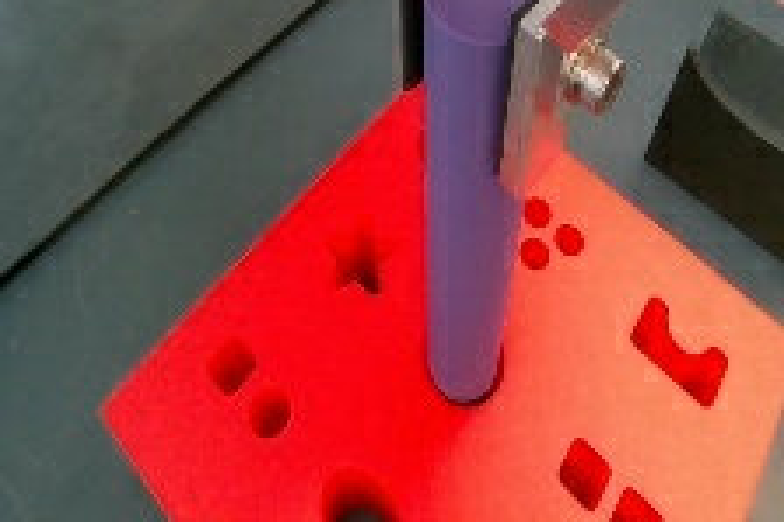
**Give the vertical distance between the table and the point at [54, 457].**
0.0 centimeters

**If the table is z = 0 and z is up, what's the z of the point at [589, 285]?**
4.8 centimeters

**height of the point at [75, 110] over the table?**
3.4 centimeters

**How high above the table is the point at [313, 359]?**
4.9 centimeters

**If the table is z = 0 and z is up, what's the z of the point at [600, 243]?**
4.8 centimeters

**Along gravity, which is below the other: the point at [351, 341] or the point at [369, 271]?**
the point at [369, 271]

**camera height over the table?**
27.8 centimeters

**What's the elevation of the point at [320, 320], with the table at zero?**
4.8 centimeters

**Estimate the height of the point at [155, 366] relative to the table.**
4.9 centimeters

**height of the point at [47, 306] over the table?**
0.0 centimeters

